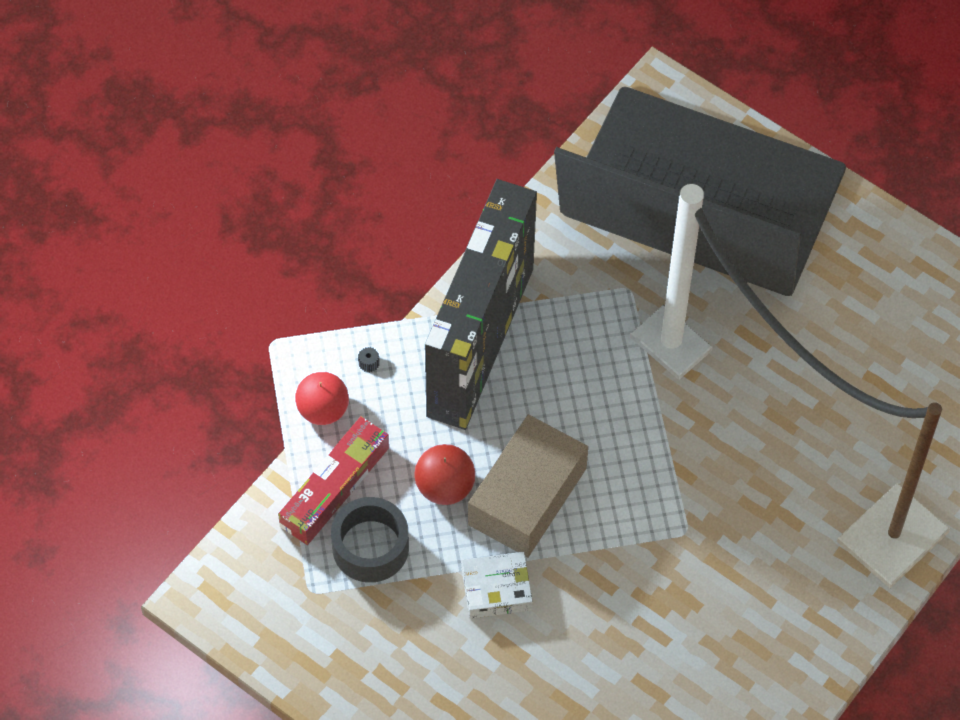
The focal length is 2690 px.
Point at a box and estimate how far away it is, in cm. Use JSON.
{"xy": [527, 485], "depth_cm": 349.5}
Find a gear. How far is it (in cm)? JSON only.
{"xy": [368, 359], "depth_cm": 363.7}
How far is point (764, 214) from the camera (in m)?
3.766
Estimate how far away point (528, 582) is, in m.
3.472
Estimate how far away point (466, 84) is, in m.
4.629
